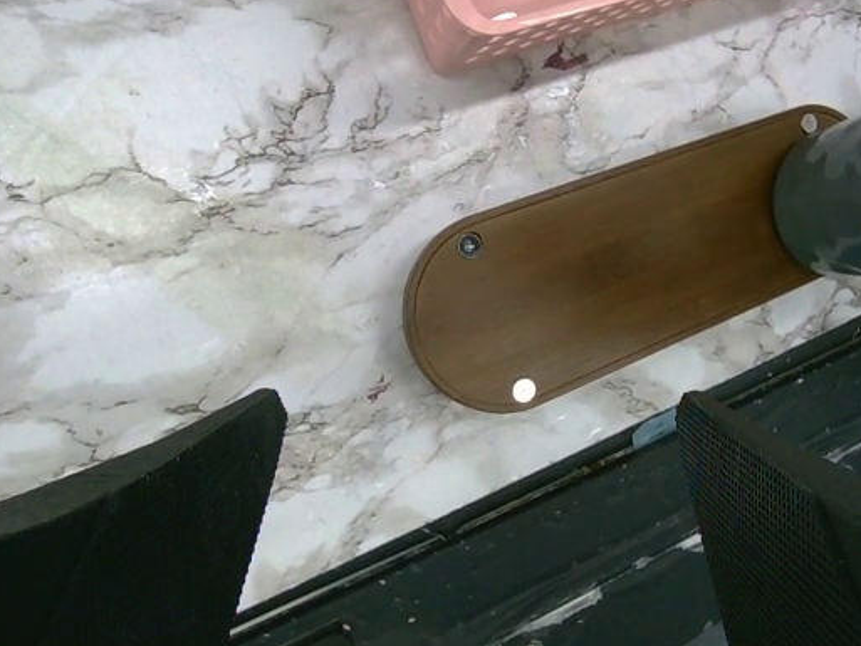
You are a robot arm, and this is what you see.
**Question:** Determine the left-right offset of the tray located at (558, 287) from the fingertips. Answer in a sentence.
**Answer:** The left/right displacement of the tray located at (558, 287) relative to the tool tip is 3.2 cm right.

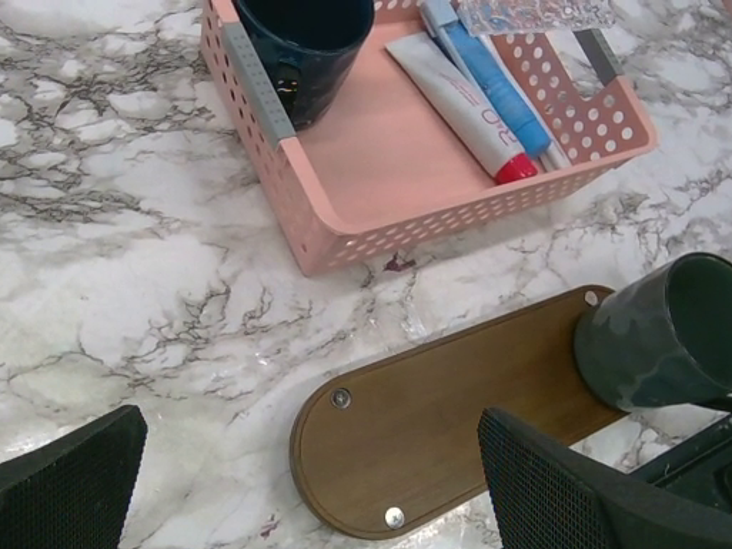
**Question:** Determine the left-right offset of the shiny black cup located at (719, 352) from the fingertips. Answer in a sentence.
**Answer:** The left/right displacement of the shiny black cup located at (719, 352) relative to the tool tip is 26.7 cm right.

